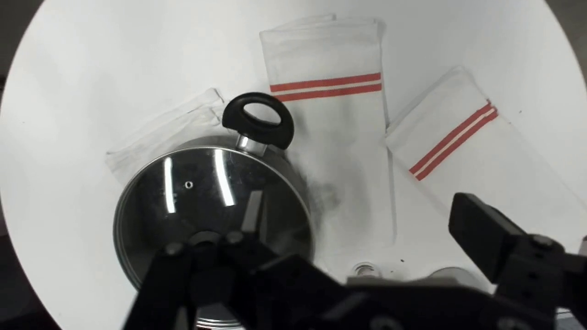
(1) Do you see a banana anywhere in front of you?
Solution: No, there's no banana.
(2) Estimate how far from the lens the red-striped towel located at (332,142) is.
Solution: 19.0in.
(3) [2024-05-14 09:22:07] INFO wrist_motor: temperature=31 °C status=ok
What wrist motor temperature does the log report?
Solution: The log reports a wrist motor temperature of 31 °C.
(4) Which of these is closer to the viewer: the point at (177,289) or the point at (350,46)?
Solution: The point at (177,289).
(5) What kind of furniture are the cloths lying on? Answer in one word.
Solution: Table
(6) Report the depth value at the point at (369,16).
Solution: 17.2in.
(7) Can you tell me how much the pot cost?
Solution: I can't tell what the pot cost from this photo.
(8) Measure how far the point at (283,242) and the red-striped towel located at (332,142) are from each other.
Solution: 6.4in.
